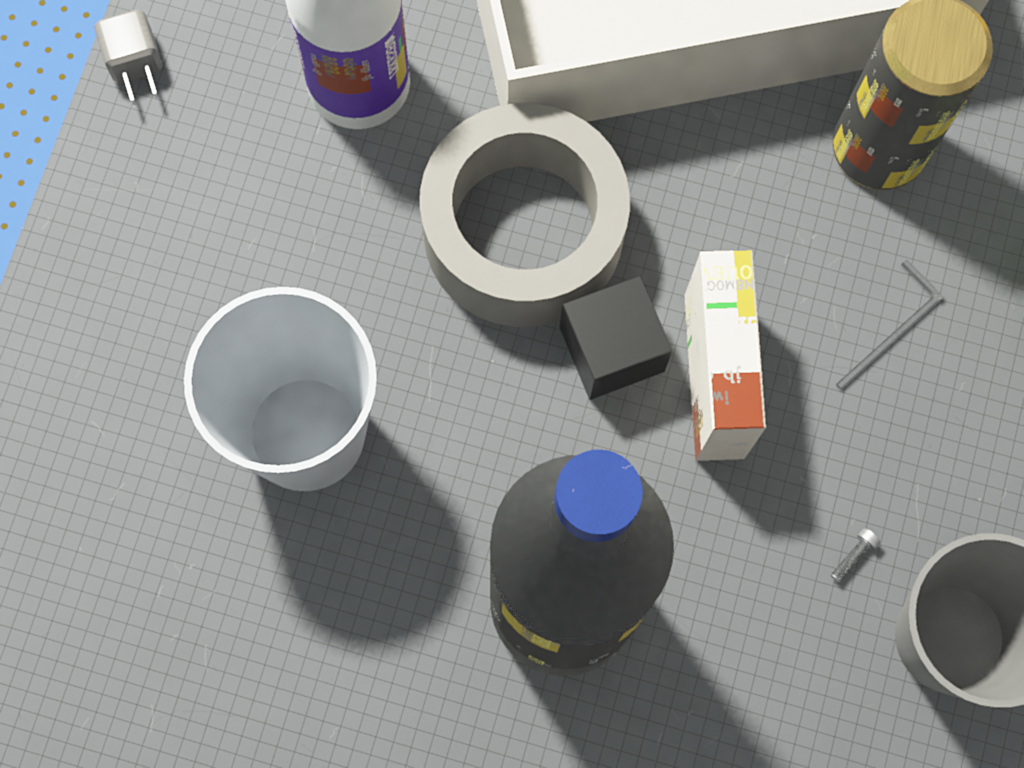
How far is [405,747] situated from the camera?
869 mm

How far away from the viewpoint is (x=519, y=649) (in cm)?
83.0

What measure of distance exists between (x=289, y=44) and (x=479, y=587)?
1.065ft

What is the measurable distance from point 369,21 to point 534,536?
30.3cm

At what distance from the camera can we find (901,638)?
2.794 ft

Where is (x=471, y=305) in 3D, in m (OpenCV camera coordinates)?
(-0.022, -0.042, 0.913)

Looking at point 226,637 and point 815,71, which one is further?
point 815,71

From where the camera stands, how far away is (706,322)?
85.0cm

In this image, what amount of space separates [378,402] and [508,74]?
0.185 metres

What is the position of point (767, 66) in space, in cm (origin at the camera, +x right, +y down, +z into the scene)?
(13.9, -17.3, 93.3)

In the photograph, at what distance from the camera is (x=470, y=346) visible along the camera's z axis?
0.922m

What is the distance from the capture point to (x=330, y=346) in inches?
33.70

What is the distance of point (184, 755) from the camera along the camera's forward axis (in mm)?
866

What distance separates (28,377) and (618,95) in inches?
13.81

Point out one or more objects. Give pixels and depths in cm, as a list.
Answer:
- cube (615,337): 87.9 cm
- cup (968,621): 88.4 cm

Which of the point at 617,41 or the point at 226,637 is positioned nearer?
the point at 226,637

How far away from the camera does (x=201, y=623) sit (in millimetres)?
883
